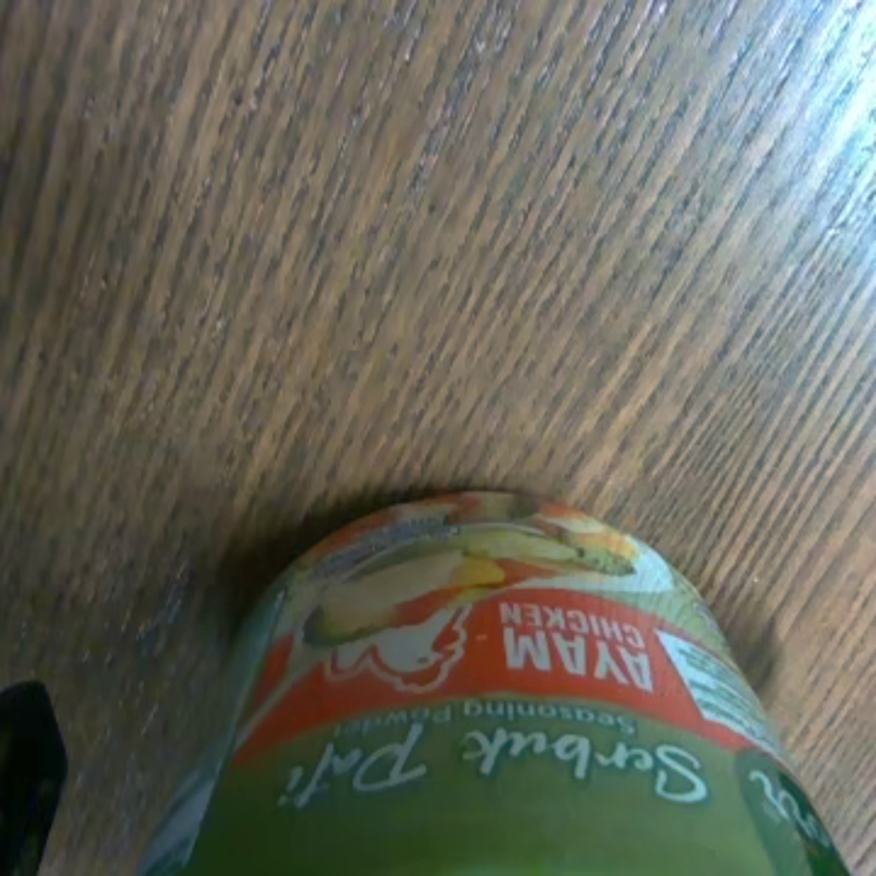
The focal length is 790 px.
Q1. How much should the claw move across and up or down to aim at the green seasoning jar @ [500, 721]? Measure in meters.
A1. right: 0.002 m / up: 0.029 m

Q2. How far from the camera would you say the green seasoning jar @ [500, 721] is? Measure in meters.
A2. 0.057 m

